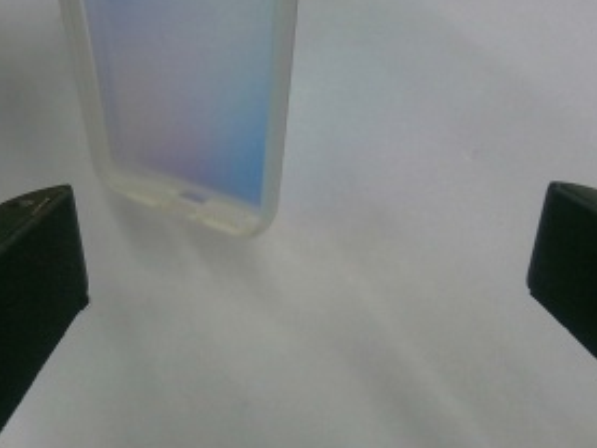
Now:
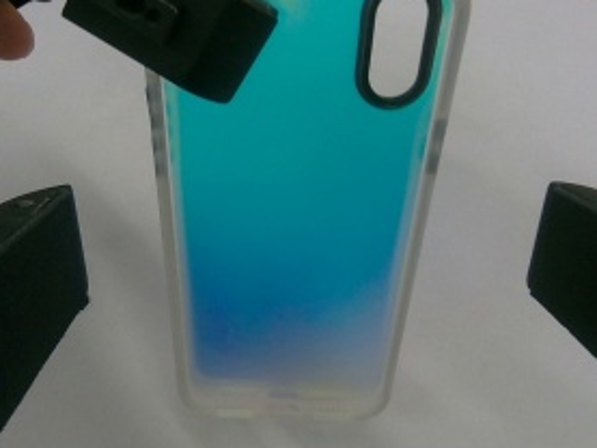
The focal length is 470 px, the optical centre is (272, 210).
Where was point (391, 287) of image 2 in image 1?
moved
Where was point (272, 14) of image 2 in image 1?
moved
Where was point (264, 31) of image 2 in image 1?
moved
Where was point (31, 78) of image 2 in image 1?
out of view
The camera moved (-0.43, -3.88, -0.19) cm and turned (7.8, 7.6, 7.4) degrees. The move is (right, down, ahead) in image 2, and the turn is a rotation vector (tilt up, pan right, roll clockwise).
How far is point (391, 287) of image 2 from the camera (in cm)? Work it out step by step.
Same point in image 1: it moved, so can't triangulate
Estimated depth ≈ 14.5 cm
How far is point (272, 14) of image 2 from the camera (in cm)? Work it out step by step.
Same point in image 1: it moved, so can't triangulate
Estimated depth ≈ 10.1 cm
